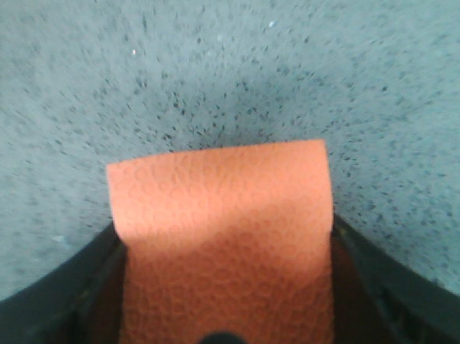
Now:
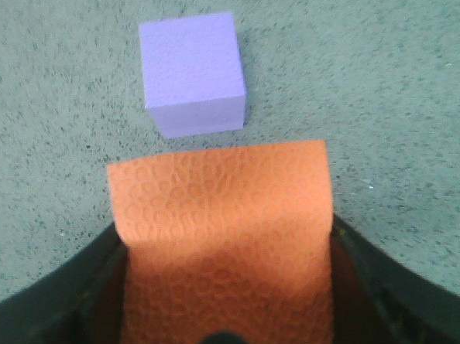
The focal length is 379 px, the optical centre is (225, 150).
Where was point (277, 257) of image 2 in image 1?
moved
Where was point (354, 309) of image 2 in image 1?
on the gripper
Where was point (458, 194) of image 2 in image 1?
hidden
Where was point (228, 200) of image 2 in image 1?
moved
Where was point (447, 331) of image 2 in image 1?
on the gripper
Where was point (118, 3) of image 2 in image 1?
out of view
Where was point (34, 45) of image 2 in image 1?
out of view
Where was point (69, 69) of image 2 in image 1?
out of view
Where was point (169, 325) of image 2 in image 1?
moved
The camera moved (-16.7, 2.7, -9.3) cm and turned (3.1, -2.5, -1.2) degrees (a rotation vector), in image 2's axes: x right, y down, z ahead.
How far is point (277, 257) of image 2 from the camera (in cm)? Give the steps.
In image 1: it moved, so can't triangulate
Estimated depth ≈ 10.1 cm
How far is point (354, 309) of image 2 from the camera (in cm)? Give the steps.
In image 1: it moves with the camera, so can't triangulate
Estimated depth ≈ 8.7 cm
